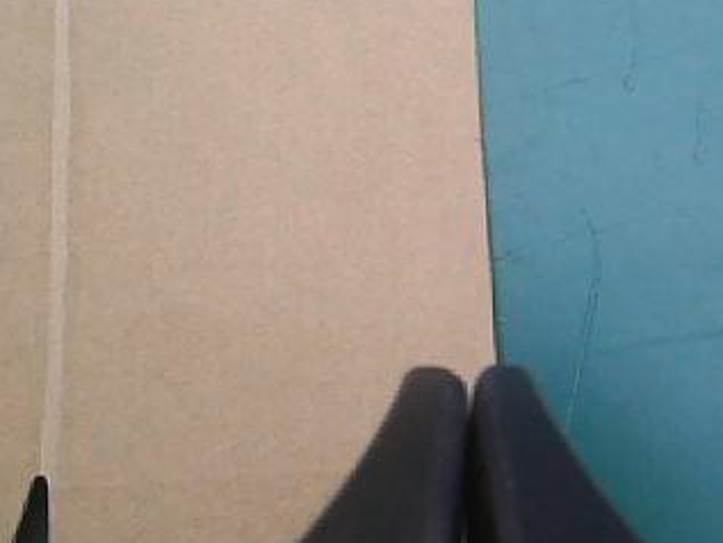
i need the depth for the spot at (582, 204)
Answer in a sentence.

The z-distance from the camera to the spot at (582, 204) is 254 millimeters.

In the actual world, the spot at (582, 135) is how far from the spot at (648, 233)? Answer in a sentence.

The straight-line distance between the spot at (582, 135) and the spot at (648, 233) is 27 millimeters.

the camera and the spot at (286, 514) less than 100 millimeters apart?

No.

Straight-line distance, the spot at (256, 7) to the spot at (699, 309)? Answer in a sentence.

The estimated distance from the spot at (699, 309) to the spot at (256, 7) is 125 millimeters.

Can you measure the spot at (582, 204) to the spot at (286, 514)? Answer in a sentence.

The real-world distance between the spot at (582, 204) and the spot at (286, 514) is approximately 95 millimeters.

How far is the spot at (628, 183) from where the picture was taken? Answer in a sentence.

From the lens, the spot at (628, 183) is about 252 millimeters away.

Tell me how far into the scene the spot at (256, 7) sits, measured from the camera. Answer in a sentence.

The estimated depth of the spot at (256, 7) from the camera is 268 millimeters.

